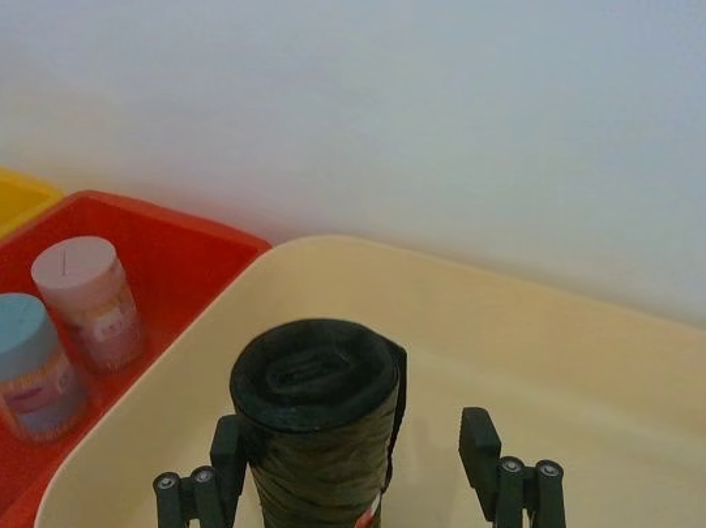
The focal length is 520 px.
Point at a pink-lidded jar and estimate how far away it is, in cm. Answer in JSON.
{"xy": [77, 273], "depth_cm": 29.5}
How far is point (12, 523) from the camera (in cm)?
21.0
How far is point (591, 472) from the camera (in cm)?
28.0
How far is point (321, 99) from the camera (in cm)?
31.7
